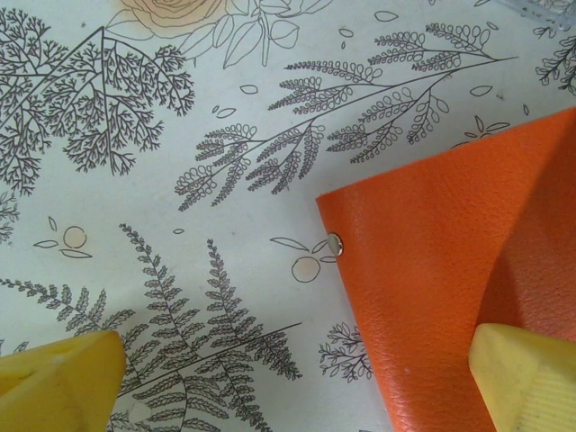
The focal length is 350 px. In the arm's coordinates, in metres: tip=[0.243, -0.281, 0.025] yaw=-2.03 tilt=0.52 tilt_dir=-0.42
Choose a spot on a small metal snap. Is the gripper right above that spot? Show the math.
Small metal snap: pixel (335, 242)
Spot straight below the gripper: (298, 333)
Offset right in the image ≈ 0.010 m
Offset up in the image ≈ 0.026 m
Image right, in the arm's axes = (cos(yaw), sin(yaw)) = (cos(-2.03), sin(-2.03)) = (-0.443, -0.896)
Image up, in the arm's axes = (-sin(yaw), cos(yaw)) = (0.896, -0.443)
Move = offset right * image right + offset up * image up = 0.010 * (-0.443, -0.896) + 0.026 * (0.896, -0.443) = (0.019, -0.020) m
New position = tip + move = (0.243, -0.281) + (0.019, -0.020) = (0.262, -0.301) m
Length of the move = sqrt(0.019^2 + (-0.020)^2) = 0.028 m
Lined up (within 0.02 m)? 0.028 >= 0.02, so no
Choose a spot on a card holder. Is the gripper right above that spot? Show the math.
Card holder: pixel (459, 238)
Spot straight below the gripper: (298, 333)
Offset right in the image ≈ 0.042 m
Offset up in the image ≈ 0.028 m
Image right, in the arm's axes = (cos(yaw), sin(yaw)) = (cos(-2.03), sin(-2.03)) = (-0.443, -0.896)
Image up, in the arm's axes = (-sin(yaw), cos(yaw)) = (0.896, -0.443)
Move = offset right * image right + offset up * image up = 0.042 * (-0.443, -0.896) + 0.028 * (0.896, -0.443) = (0.006, -0.050) m
New position = tip + move = (0.243, -0.281) + (0.006, -0.050) = (0.249, -0.331) m
Length of the move = sqrt(0.006^2 + (-0.050)^2) = 0.050 m
Lined up (within 0.02 m)? 0.050 >= 0.02, so no
